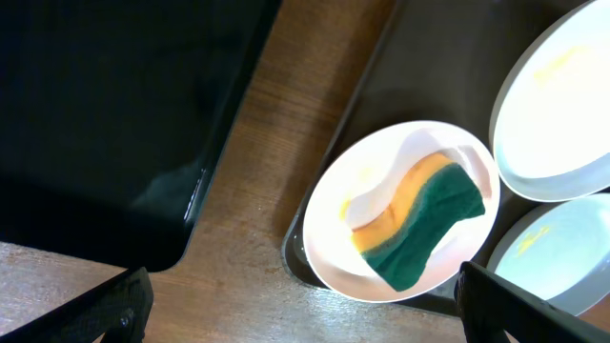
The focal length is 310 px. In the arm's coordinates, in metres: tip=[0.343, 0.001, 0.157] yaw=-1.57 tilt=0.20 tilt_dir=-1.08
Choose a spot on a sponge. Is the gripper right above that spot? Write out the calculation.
Sponge: at (437, 199)
Going straight down, the gripper lands at: (268, 140)
Error right in the image ≈ 0.136 m
Error up in the image ≈ -0.045 m
Image right, in the arm's axes = (cos(yaw), sin(yaw)) = (cos(-1.57), sin(-1.57)) = (0.001, -1.000)
Image up, in the arm's axes = (-sin(yaw), cos(yaw)) = (1.000, 0.001)
Move = error right × image right + error up × image up = 0.136 × (0.001, -1.000) + (-0.045) × (1.000, 0.001) = (-0.045, -0.136) m
Target = tip + move = (0.343, 0.001) + (-0.045, -0.136) = (0.298, -0.135) m
Distance to move = √((-0.045)² + (-0.136)²) = 0.143 m
Lined up (within 0.02 m)? 0.143 ≥ 0.02, so no
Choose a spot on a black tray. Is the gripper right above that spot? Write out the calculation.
Black tray: at (452, 46)
Going straight down, the gripper lands at: (268, 140)
Error right in the image ≈ 0.150 m
Error up in the image ≈ 0.074 m
Image right, in the arm's axes = (cos(yaw), sin(yaw)) = (cos(-1.57), sin(-1.57)) = (0.001, -1.000)
Image up, in the arm's axes = (-sin(yaw), cos(yaw)) = (1.000, 0.001)
Move = error right × image right + error up × image up = 0.150 × (0.001, -1.000) + 0.074 × (1.000, 0.001) = (0.074, -0.150) m
Target = tip + move = (0.343, 0.001) + (0.074, -0.150) = (0.417, -0.149) m
Distance to move = √(0.074² + (-0.150)²) = 0.167 m
Lined up (within 0.02 m)? 0.167 ≥ 0.02, so no
